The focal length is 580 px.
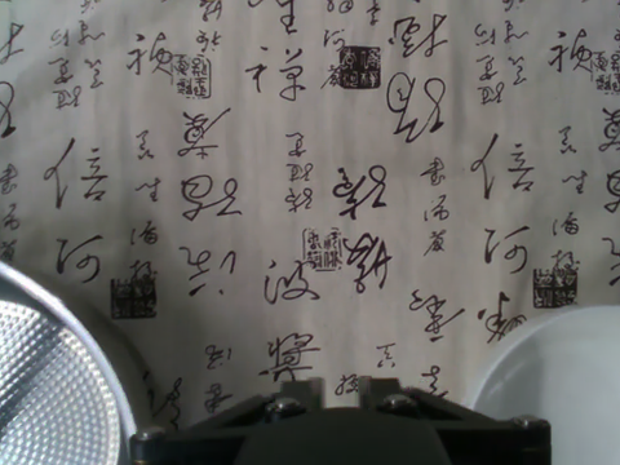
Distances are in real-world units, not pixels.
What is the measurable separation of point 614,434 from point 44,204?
1.438 ft

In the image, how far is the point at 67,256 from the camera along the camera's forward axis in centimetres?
43.3

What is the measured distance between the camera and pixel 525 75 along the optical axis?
42.2cm

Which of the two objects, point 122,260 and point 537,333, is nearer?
point 537,333

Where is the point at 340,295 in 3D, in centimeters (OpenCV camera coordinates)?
(2.2, 4.6, 42.4)

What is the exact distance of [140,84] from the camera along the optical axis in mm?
432

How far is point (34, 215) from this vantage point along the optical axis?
43.4 cm

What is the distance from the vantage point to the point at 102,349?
1.109ft

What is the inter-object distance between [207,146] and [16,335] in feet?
0.612

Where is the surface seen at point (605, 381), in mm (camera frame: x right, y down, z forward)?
(209, 106, 403)

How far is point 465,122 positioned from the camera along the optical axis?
42.2 cm

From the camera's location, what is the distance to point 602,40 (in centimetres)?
42.0

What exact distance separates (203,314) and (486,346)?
20.7 cm

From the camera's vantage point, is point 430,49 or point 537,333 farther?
point 430,49

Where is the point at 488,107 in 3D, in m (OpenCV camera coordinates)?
(0.132, -0.092, 0.422)

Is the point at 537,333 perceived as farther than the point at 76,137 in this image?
No

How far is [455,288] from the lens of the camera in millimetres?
421

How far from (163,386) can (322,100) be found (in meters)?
0.237

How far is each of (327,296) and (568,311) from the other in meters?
0.164

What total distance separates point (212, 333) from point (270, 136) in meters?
0.149

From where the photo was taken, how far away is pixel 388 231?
16.71 inches
